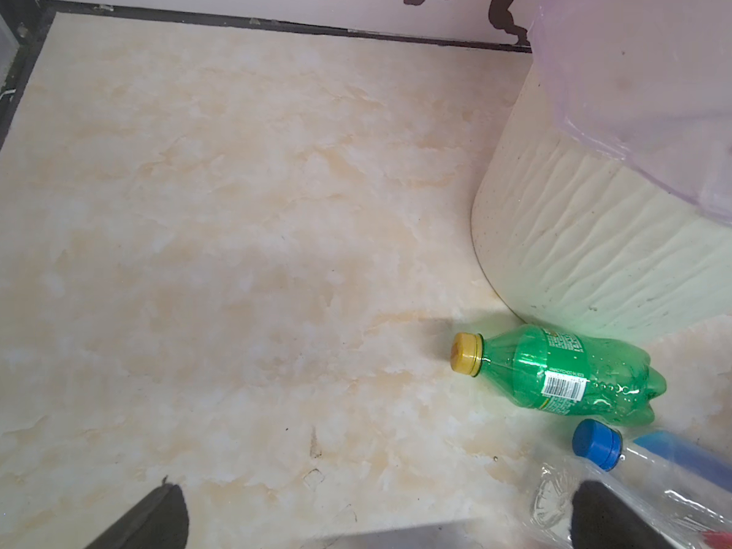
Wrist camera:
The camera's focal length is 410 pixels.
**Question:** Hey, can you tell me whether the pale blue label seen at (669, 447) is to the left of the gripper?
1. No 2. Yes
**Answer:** 1.

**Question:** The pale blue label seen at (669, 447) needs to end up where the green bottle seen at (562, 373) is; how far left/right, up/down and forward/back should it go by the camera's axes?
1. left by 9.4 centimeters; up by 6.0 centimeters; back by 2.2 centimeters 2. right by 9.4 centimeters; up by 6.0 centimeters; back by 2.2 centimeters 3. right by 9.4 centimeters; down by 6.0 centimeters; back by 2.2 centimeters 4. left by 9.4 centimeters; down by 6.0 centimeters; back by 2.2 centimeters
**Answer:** 1.

